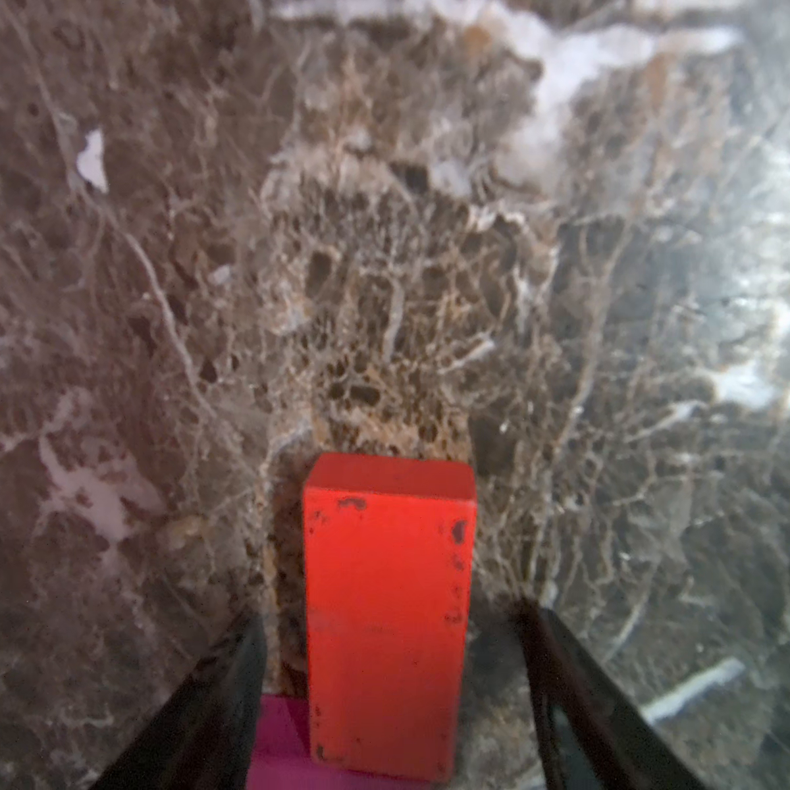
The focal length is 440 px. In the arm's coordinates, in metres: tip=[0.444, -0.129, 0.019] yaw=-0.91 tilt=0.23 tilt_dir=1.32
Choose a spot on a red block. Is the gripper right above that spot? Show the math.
Red block: at (388, 615)
Going straight down, the gripper lands at: (393, 633)
Error right in the image ≈ 0.001 m
Error up in the image ≈ 0.016 m
Image right, in the arm's axes = (cos(yaw), sin(yaw)) = (cos(-0.91), sin(-0.91)) = (0.614, -0.790)
Image up, in the arm's axes = (-sin(yaw), cos(yaw)) = (0.790, 0.614)
Move = error right × image right + error up × image up = 0.001 × (0.614, -0.790) + 0.016 × (0.790, 0.614) = (0.013, 0.009) m
Target = tip + move = (0.444, -0.129) + (0.013, 0.009) = (0.457, -0.120) m
Length of the move = √(0.013² + 0.009²) = 0.016 m
Lined up (within 0.02 m)? 0.016 < 0.02, so yes
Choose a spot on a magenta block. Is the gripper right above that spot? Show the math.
Magenta block: at (277, 739)
Going straight down, the gripper lands at: (393, 633)
Error right in the image ≈ -0.025 m
Error up in the image ≈ -0.024 m
Image right, in the arm's axes = (cos(yaw), sin(yaw)) = (cos(-0.91), sin(-0.91)) = (0.614, -0.790)
Image up, in the arm's axes = (-sin(yaw), cos(yaw)) = (0.790, 0.614)
Move = error right × image right + error up × image up = -0.025 × (0.614, -0.790) + (-0.024) × (0.790, 0.614) = (-0.034, 0.005) m
Target = tip + move = (0.444, -0.129) + (-0.034, 0.005) = (0.410, -0.124) m
Length of the move = √((-0.034)² + 0.005²) = 0.034 m
Lined up (within 0.02 m)? 0.034 ≥ 0.02, so no
